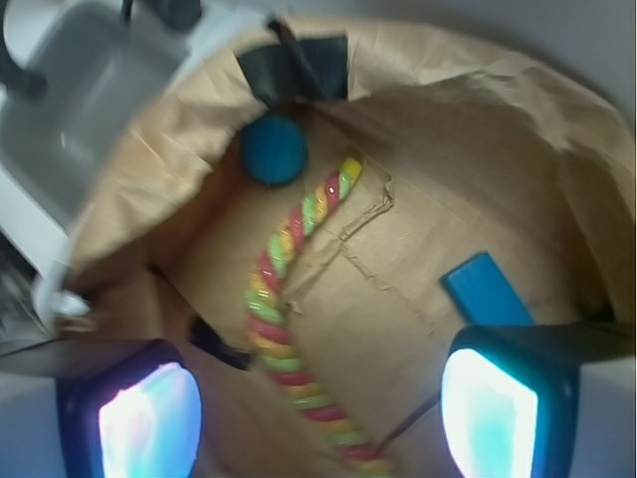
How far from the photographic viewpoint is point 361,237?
0.211 m

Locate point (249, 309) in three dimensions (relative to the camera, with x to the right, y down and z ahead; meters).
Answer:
(-0.029, 0.036, 0.179)

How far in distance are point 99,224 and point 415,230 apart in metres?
0.171

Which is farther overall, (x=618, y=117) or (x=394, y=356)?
(x=394, y=356)

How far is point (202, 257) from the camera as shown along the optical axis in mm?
225

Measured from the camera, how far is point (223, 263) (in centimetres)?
22.3

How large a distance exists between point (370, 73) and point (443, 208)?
0.115 meters

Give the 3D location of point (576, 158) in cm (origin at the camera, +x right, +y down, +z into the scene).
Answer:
(11.4, -3.5, 12.7)

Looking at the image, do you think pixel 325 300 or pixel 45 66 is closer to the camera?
pixel 325 300

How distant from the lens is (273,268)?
184mm

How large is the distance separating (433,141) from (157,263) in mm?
199

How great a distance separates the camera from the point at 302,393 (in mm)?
187

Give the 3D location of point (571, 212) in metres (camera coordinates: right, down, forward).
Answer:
(0.150, -0.017, 0.173)

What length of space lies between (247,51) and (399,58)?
0.055 meters

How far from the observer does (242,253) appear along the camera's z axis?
0.221m

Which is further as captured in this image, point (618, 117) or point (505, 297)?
point (505, 297)

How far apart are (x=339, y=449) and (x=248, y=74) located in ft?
0.669

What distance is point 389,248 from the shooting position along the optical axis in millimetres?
208

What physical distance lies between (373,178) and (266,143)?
0.071m

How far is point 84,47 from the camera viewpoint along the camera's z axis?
307 mm

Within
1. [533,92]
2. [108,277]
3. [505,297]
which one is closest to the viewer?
[533,92]

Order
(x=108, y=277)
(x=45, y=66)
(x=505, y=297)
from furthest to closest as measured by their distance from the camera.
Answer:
1. (x=45, y=66)
2. (x=505, y=297)
3. (x=108, y=277)

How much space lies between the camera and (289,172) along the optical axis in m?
0.200
